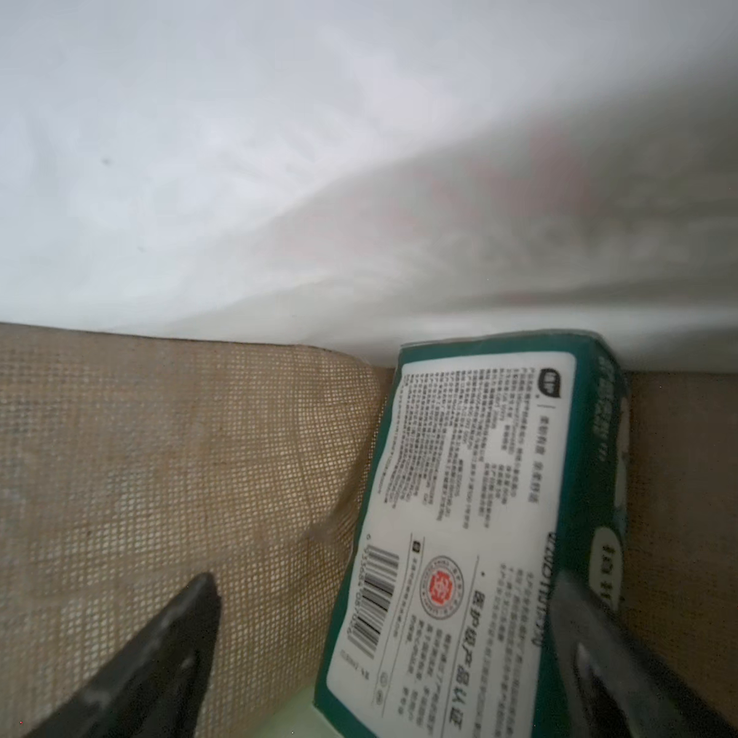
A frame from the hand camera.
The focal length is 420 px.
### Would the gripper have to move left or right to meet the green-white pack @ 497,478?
right

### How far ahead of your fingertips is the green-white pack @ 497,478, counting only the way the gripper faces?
4.2 cm

